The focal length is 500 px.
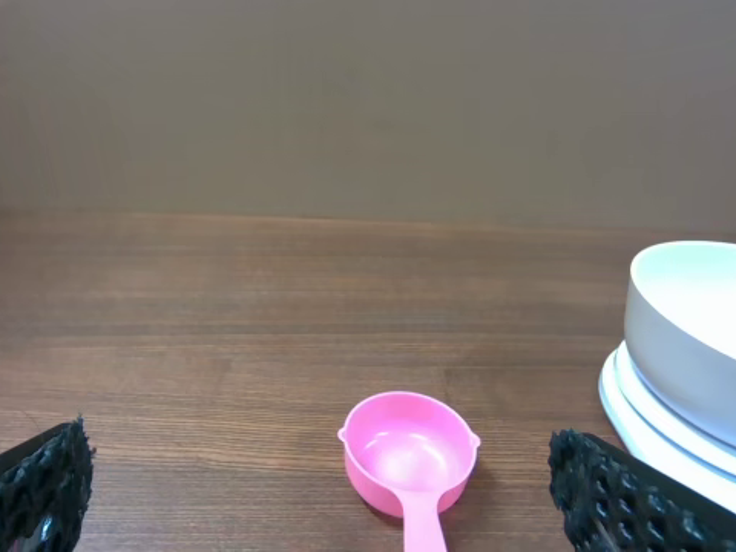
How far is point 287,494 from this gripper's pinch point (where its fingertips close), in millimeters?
210

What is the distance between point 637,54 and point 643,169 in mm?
134

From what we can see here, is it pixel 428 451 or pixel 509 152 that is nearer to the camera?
pixel 428 451

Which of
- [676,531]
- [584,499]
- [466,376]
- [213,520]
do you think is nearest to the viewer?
[676,531]

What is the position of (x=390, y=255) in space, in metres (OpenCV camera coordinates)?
(0.023, -0.022, 0.546)

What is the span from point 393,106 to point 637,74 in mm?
266

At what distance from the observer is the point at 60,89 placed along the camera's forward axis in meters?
0.525

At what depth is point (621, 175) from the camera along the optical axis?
2.024ft

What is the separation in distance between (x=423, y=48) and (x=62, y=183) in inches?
17.84

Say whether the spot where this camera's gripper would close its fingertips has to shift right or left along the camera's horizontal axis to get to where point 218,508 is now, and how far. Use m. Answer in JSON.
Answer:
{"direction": "left", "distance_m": 0.075}

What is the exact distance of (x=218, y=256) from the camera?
516 millimetres

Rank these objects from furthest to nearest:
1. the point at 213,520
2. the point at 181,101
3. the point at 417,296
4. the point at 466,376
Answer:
the point at 181,101 > the point at 417,296 > the point at 466,376 > the point at 213,520

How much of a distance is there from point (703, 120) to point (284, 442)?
0.585 m

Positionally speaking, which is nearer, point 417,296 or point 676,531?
point 676,531

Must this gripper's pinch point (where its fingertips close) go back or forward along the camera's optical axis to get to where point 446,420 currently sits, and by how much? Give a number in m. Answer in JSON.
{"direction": "forward", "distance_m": 0.207}

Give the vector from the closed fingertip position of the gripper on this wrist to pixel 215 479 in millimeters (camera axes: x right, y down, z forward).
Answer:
(-82, 85, 189)

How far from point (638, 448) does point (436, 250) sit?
300 mm

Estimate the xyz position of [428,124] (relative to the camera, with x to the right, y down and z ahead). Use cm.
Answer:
(6.8, -17.2, 57.3)

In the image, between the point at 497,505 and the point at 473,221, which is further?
the point at 473,221

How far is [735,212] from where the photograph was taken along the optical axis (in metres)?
0.648

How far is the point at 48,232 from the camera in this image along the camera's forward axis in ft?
1.767

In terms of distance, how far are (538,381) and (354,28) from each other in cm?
38.8

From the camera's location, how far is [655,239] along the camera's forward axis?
2.062ft

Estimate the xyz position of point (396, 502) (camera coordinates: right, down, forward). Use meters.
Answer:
(0.014, 0.114, 0.251)

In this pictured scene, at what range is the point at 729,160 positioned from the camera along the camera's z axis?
61.4 centimetres

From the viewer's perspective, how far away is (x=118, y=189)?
1.932 feet

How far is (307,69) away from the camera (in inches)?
20.96
